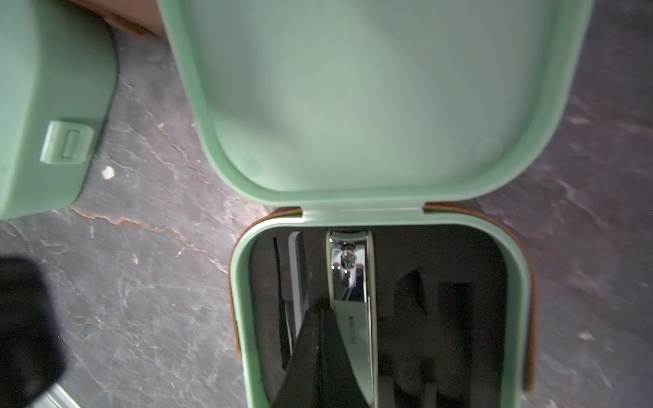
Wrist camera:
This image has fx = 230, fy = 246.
Looking at the spot at pixel (228, 351) and the spot at pixel (344, 255), what sits nearer the lens is the spot at pixel (344, 255).
From the viewpoint of this photo, the spot at pixel (528, 256) is 9 cm away.
The distance of the spot at pixel (228, 351) from the spot at pixel (228, 214) is about 7 cm.
The distance between the lens and the spot at pixel (158, 296) is 13 cm.
The spot at pixel (53, 157) and the spot at pixel (158, 296) sit about 8 cm from each other.
The range from the camera to the spot at pixel (455, 326) is 10 cm.
